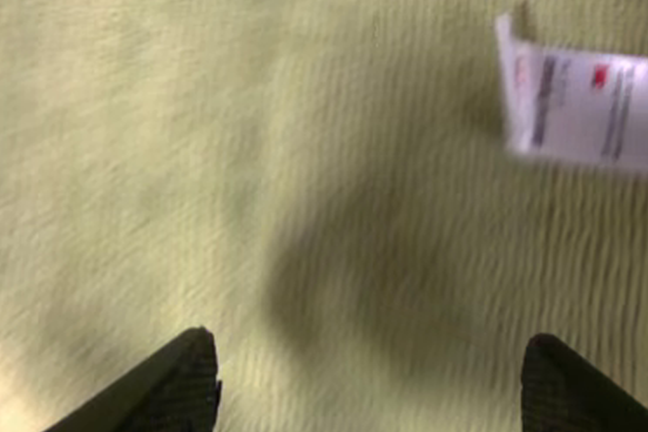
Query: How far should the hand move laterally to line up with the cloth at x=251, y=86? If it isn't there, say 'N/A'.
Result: 2.5 centimetres to the left
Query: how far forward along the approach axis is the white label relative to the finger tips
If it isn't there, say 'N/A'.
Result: approximately 3.5 centimetres
